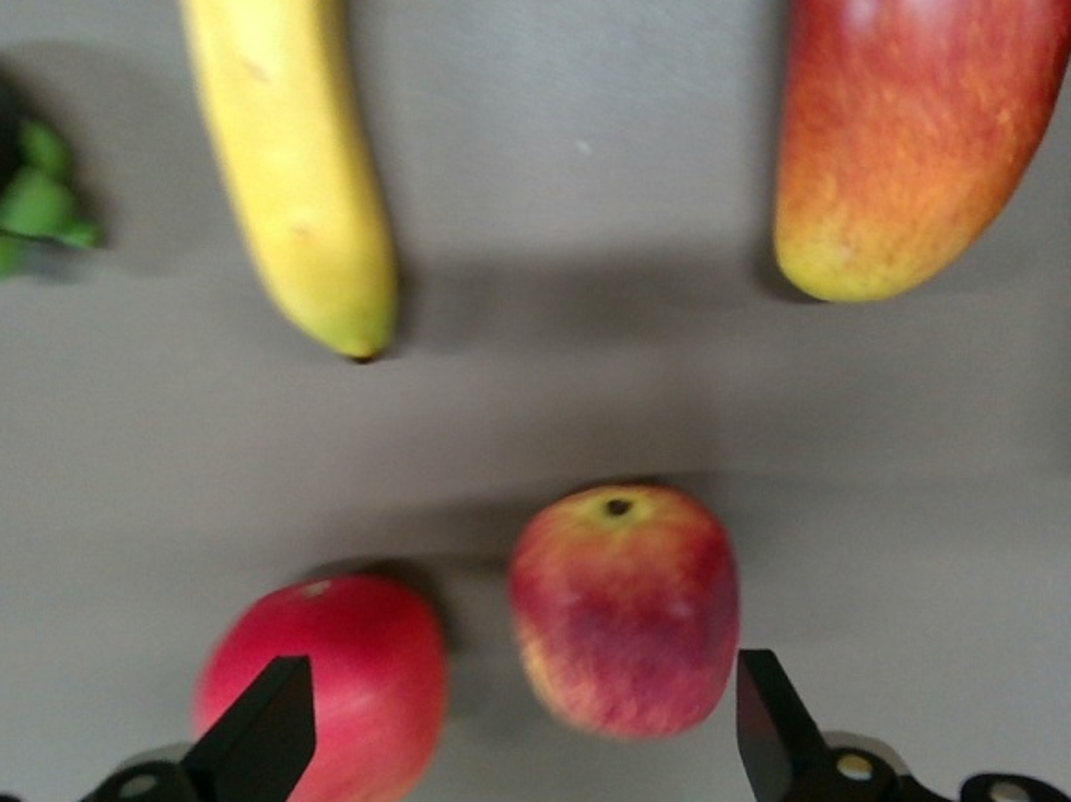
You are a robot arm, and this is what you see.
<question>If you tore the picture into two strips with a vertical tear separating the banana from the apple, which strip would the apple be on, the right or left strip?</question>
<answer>right</answer>
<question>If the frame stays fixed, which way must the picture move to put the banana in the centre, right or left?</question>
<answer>right</answer>
